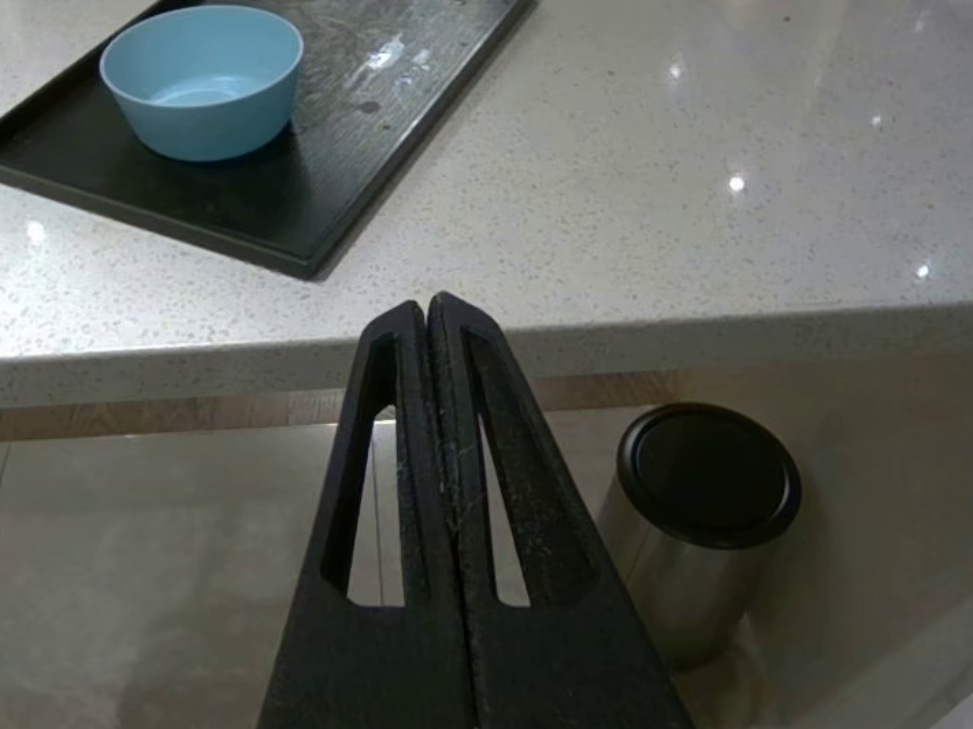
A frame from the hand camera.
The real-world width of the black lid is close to 200 millimeters.
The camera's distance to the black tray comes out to 645 millimeters.
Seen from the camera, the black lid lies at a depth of 1019 millimeters.
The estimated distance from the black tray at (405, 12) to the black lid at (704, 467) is 643 millimeters.
